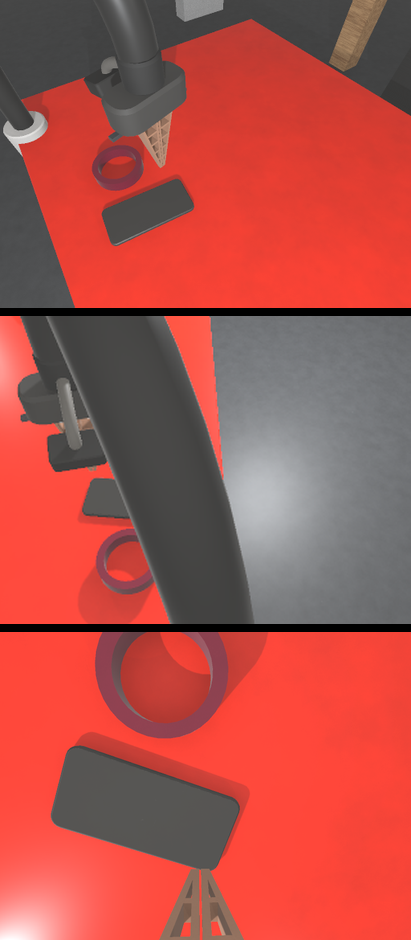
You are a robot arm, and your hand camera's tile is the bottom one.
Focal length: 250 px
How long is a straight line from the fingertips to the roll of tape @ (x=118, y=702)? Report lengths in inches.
5.5
